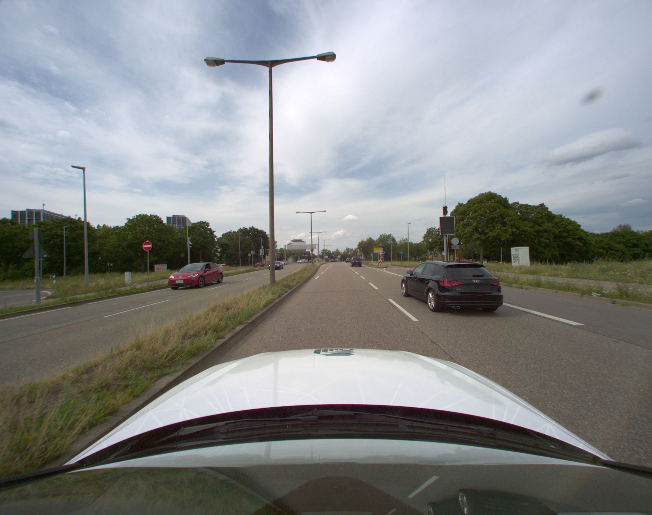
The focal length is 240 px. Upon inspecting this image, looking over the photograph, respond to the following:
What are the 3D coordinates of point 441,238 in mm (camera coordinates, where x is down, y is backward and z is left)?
(-5538, -78364, -35538)

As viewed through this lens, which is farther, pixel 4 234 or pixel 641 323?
pixel 4 234

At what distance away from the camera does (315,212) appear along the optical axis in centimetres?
4537

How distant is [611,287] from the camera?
26.7 ft

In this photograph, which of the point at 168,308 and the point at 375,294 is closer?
the point at 168,308

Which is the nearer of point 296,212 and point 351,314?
point 351,314

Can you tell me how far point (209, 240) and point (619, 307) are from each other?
61.5 metres

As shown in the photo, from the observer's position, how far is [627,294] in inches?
307

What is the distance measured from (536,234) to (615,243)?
5680cm

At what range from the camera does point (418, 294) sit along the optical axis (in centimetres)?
919

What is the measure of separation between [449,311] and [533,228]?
1619 inches

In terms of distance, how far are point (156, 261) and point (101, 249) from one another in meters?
18.9

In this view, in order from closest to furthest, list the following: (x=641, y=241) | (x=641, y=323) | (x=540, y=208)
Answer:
(x=641, y=323)
(x=540, y=208)
(x=641, y=241)

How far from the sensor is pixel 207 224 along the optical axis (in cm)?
5722

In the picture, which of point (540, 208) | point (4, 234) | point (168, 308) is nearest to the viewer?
point (168, 308)

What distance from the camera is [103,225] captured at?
6172cm

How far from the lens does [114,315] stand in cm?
760

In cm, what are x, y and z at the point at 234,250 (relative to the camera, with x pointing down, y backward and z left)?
(-151, -6838, 2708)

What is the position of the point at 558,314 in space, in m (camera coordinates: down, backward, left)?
(1.49, -6.25, -5.83)

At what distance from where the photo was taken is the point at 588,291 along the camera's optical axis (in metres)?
8.83

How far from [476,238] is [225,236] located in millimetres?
67755

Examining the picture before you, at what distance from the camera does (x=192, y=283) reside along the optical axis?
14.9 m

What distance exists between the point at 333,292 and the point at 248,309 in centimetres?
562
